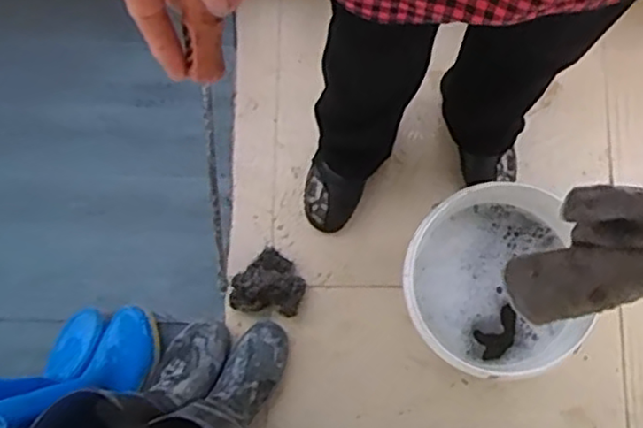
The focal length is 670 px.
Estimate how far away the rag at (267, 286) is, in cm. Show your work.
Endpoints: (230, 282), (306, 282)
True size ≈ 12.5 cm
Size in the image = 306 − 230 = 76 px
Depth = focal length × true size / size in the image = 670 × 12.5 / 76 = 110.2 cm
